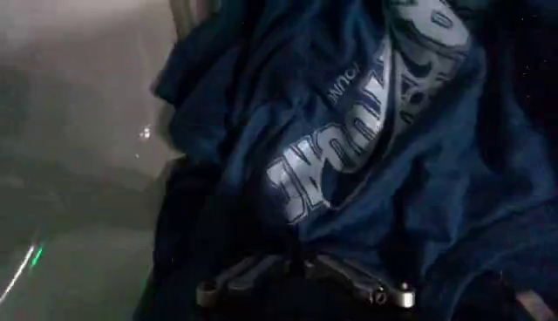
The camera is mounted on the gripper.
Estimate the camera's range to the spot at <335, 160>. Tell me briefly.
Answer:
Close to 16.4 cm.
